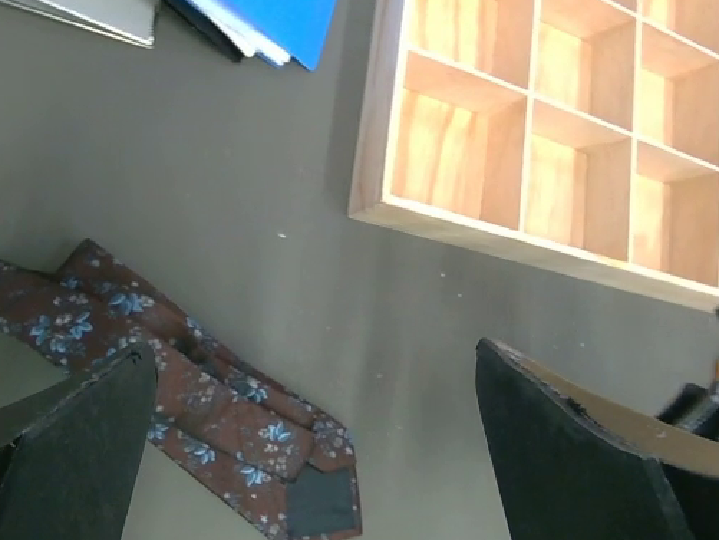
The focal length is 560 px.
**How close are the fingertips to the wooden tray at (563, 118), distance-wise?**
Roughly 38.2 centimeters

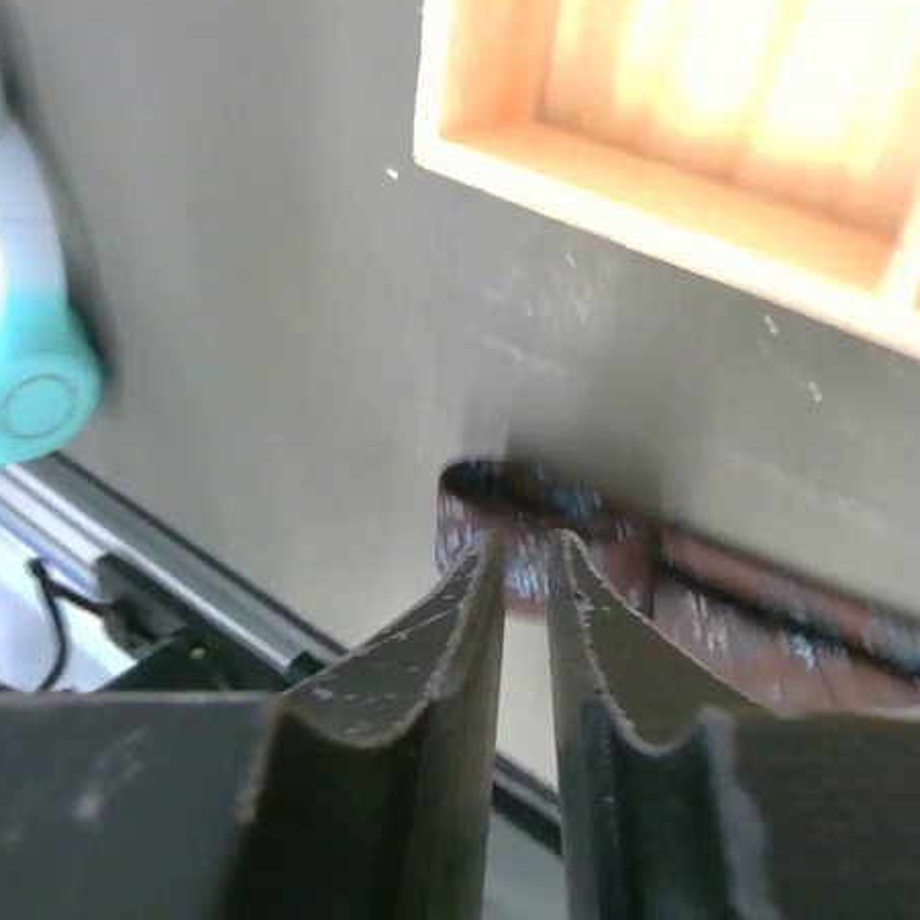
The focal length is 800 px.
**How close are the fingertips to the wooden tray at (918, 143), distance-wise?**
Roughly 12.3 centimeters

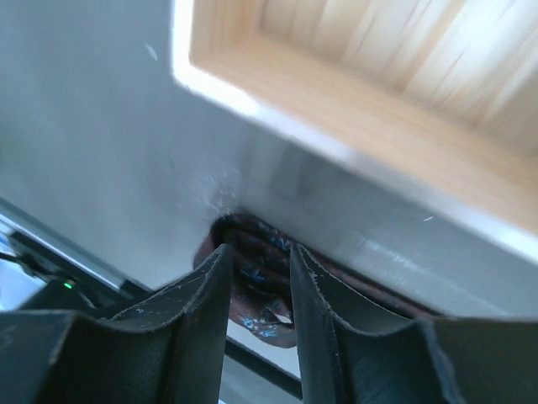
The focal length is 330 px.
**How close are the fingertips to the wooden tray at (414, 93), distance-wise?**
Roughly 8.8 centimeters

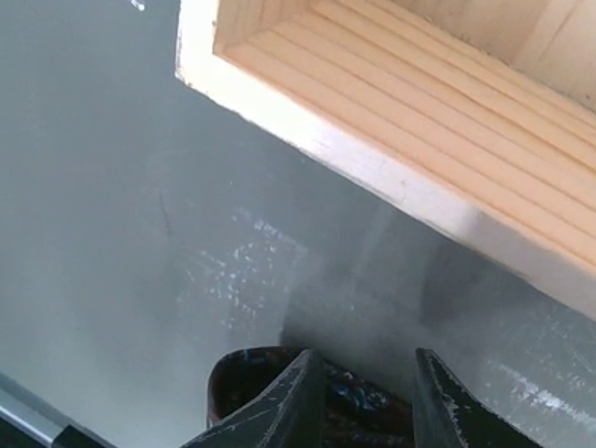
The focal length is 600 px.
**How close are the fingertips to the wooden tray at (401, 43), distance-wise?**
Roughly 7.8 centimeters

